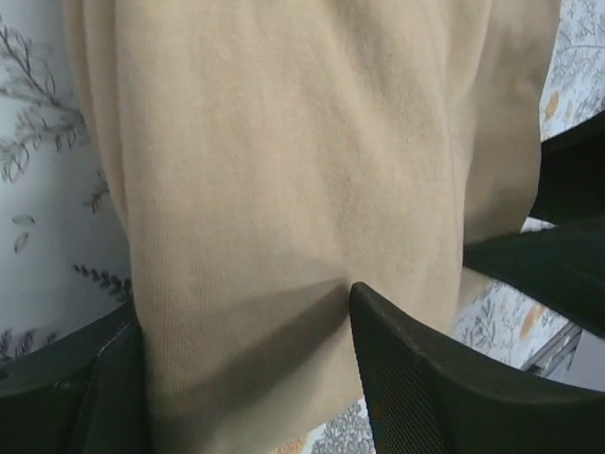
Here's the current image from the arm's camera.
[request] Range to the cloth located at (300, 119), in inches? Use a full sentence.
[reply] From where the picture was taken, the cloth located at (300, 119) is about 5.0 in away.
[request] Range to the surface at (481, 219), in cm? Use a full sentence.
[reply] The camera sees the surface at (481, 219) at a depth of 24.2 cm.
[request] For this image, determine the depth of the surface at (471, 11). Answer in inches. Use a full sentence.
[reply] From the viewpoint of this photo, the surface at (471, 11) is 6.8 in away.
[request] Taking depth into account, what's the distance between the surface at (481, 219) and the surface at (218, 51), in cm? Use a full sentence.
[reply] In the real scene, the surface at (481, 219) and the surface at (218, 51) are separated by 17.5 cm, point to point.
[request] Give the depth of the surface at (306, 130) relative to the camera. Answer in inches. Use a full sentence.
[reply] The camera is separated from the surface at (306, 130) by 5.1 in.
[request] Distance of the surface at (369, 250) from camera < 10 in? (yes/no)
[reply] yes
